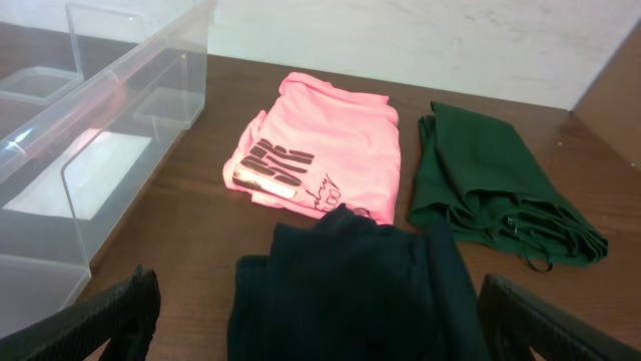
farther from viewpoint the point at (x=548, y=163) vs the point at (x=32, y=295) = The point at (x=548, y=163)
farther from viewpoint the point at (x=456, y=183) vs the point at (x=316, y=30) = The point at (x=316, y=30)
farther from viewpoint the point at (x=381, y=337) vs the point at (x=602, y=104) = The point at (x=602, y=104)
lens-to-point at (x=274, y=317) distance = 22.2 centimetres
